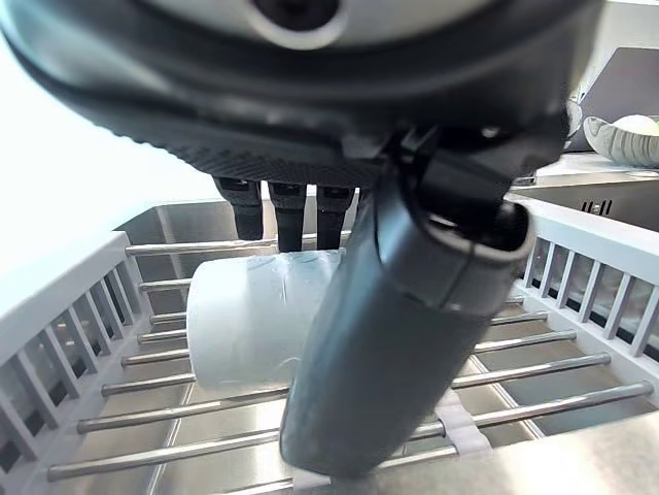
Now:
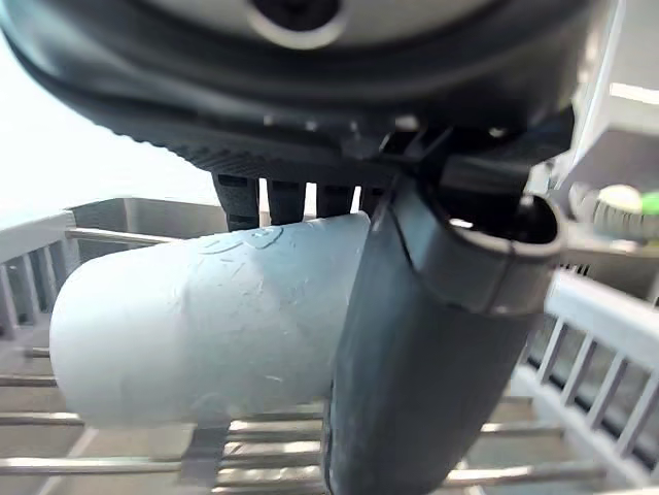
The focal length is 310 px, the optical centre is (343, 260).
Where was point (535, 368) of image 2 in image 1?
[573, 308]
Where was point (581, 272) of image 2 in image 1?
[603, 210]
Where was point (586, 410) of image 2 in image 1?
[625, 340]
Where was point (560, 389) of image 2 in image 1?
[599, 323]
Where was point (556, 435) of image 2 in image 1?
[599, 365]
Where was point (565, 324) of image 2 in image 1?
[599, 263]
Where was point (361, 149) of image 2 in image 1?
on the gripper
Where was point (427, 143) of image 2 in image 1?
on the gripper
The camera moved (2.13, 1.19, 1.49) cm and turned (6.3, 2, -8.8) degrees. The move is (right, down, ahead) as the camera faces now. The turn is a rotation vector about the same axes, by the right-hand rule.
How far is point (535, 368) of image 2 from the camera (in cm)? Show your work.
In image 1: (573, 308)
Lens distortion: small
With the camera's turn undone = (573, 308) rotated by (-6.3, -2, 8.8) degrees = (550, 376)
Parallax in x = 550 - 535 = 15 px
Pixels from centre = 550 - 343 = 207 px
Depth = (focal length · move right - pixels from centre · move ahead) / parallax = (310 · 2.13 - 207 · 1.49) / 15 = (660.3 - 308.43) / 15 = 351.87 / 15 = 23.5 cm
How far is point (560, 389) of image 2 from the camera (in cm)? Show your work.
In image 1: (599, 323)
Lens distortion: small
With the camera's turn undone = (599, 323) rotated by (-6.3, -2, 8.8) degrees = (575, 396)
Parallax in x = 575 - 560 = 15 px
Pixels from centre = 575 - 343 = 232 px
Depth = (focal length · move right - pixels from centre · move ahead) / parallax = (310 · 2.13 - 232 · 1.49) / 15 = (660.3 - 345.68) / 15 = 314.62 / 15 = 21.0 cm
